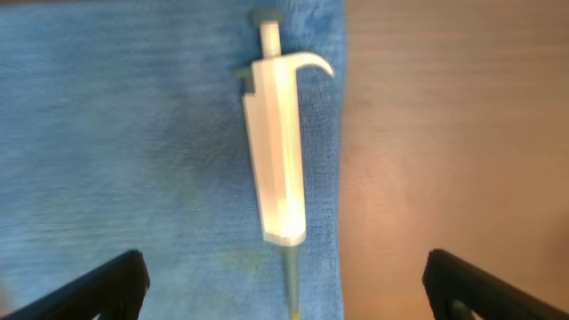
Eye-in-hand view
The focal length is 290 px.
The blue cloth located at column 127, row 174 lies ahead of the gripper tips, along the gripper axis, by 0.10m.
To center on the blue cloth, the arm must translate left.
